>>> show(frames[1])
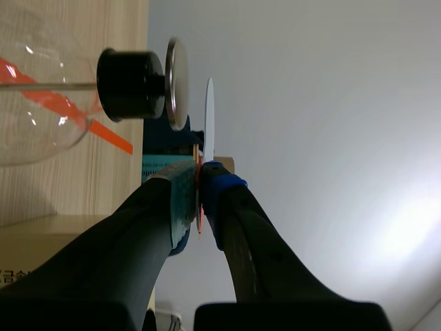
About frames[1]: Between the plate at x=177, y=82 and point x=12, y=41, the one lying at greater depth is point x=12, y=41.
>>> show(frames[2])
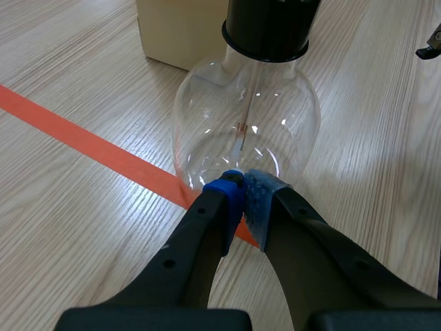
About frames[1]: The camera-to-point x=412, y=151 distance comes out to 44.3 inches.
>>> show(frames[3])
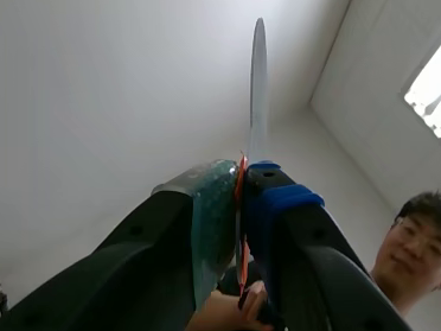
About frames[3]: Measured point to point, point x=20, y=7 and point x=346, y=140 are 66.5 inches apart.
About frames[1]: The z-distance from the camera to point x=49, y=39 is 11.1 inches.
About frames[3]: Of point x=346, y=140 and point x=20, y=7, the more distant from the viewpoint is point x=346, y=140.
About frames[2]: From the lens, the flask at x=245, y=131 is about 5.9 inches away.
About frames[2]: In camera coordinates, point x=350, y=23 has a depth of 13.9 inches.
